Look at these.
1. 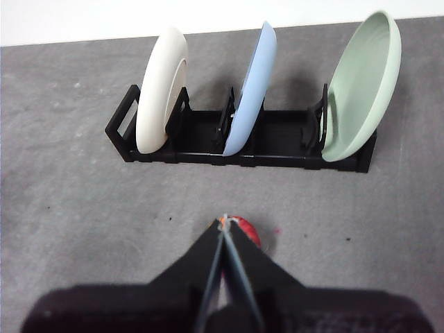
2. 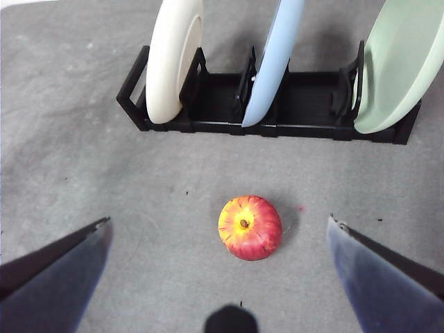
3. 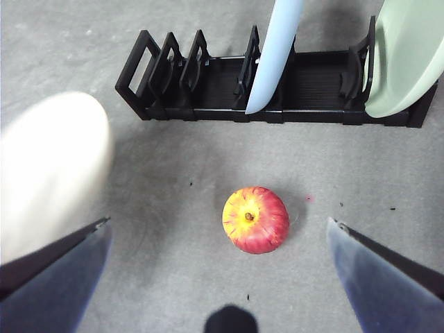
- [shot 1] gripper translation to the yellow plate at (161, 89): 3 inches to the left / 1 inch up / 12 inches forward
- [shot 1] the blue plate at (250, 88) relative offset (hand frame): 1 inch to the right / 1 inch up / 10 inches forward
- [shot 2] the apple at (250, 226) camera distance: 13 inches
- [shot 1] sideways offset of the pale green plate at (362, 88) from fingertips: 7 inches to the right
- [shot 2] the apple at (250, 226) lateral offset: 1 inch to the right
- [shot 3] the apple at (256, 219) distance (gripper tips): 8 inches
